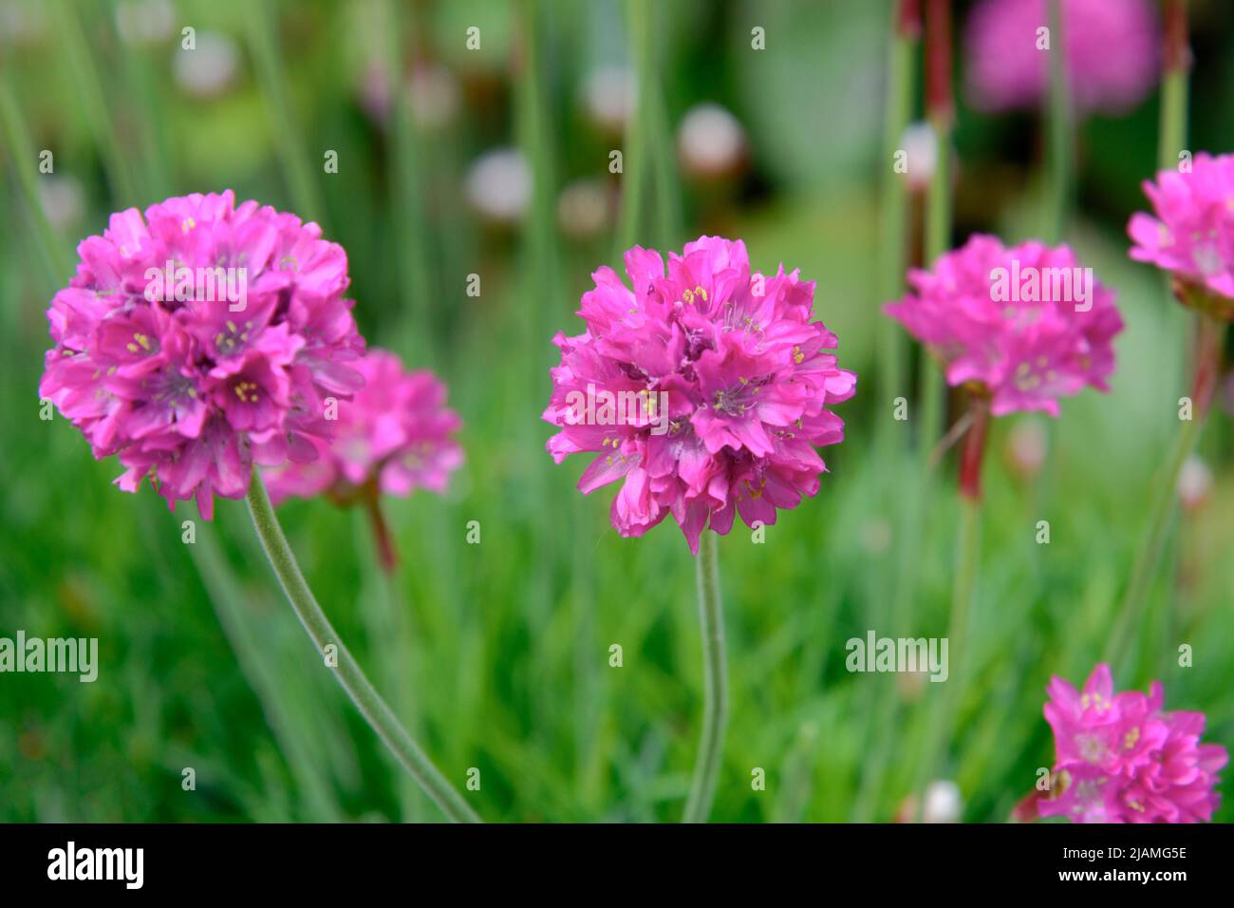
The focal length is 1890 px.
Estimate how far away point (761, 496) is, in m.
0.151
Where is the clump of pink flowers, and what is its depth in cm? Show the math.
Pixel: (202, 344)
Edges: (66, 418), (345, 262)
Span in pixels = sqrt((345 - 66)^2 + (418 - 262)^2) = 320 px
Real span: about 2.5 cm
Depth = focal length * real span / span in pixels = 1890 * 2.5 / 320 = 14.8 cm
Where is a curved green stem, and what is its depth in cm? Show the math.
Pixel: (1168, 489)
Edges: (1113, 668), (1217, 324)
Span in pixels = sqrt((1217 - 1113)^2 + (668 - 324)^2) = 359 px
Real span: about 3.3 cm
Depth = focal length * real span / span in pixels = 1890 * 3.3 / 359 = 17.4 cm
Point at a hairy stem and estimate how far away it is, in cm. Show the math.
Pixel: (348, 661)
Edges: (250, 485), (455, 822)
Span in pixels = sqrt((455 - 250)^2 + (822 - 485)^2) = 394 px
Real span: about 3.2 cm
Depth = focal length * real span / span in pixels = 1890 * 3.2 / 394 = 15.4 cm
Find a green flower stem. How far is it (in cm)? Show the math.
Pixel: (959, 596)
Edges: (918, 820), (981, 397)
Span in pixels = sqrt((981 - 918)^2 + (820 - 397)^2) = 428 px
Real span: about 4.1 cm
Depth = focal length * real span / span in pixels = 1890 * 4.1 / 428 = 18.1 cm
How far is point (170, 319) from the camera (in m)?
0.144
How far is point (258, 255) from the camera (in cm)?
14.9
